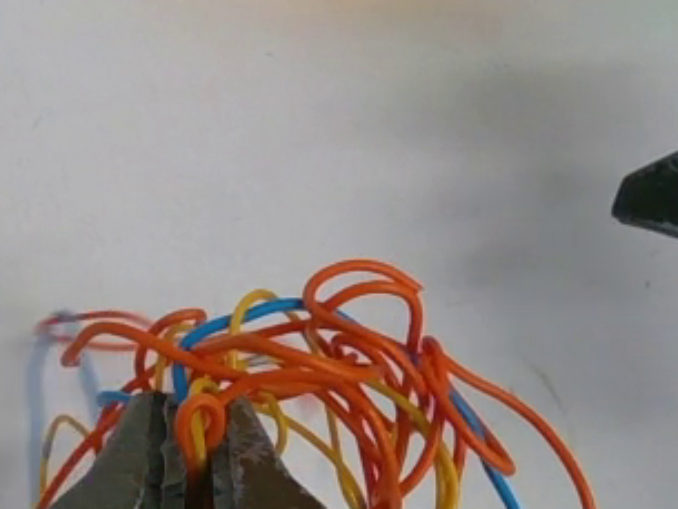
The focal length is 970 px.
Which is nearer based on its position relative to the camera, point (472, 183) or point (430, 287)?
point (430, 287)

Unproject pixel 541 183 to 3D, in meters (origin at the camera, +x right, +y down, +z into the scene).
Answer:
(0.074, -0.026, 0.376)

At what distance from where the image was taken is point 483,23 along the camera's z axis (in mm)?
396

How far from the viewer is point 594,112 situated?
40.5 cm

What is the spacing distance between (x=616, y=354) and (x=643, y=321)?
2.0 cm

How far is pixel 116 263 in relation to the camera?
11.19 inches

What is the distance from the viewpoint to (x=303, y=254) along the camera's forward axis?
31.5 centimetres

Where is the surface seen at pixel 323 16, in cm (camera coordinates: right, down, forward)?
(-0.7, -8.6, 35.9)

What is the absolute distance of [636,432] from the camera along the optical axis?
35.0 centimetres

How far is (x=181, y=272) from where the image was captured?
0.293m

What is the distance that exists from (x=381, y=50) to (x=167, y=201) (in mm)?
112

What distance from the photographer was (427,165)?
0.354 meters

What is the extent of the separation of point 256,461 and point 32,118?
0.690 feet

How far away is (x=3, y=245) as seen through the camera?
270 millimetres

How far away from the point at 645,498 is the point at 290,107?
7.12 inches

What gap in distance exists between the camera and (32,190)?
28.1 centimetres

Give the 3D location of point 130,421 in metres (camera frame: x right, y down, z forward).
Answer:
(-0.027, 0.021, 0.121)

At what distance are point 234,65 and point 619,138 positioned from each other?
0.164 m

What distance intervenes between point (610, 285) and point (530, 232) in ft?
0.122
